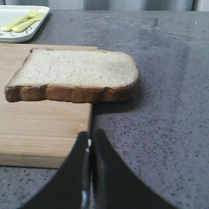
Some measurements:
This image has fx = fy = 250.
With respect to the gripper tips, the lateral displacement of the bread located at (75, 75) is 2 cm left.
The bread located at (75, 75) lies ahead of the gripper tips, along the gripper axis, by 16 cm.
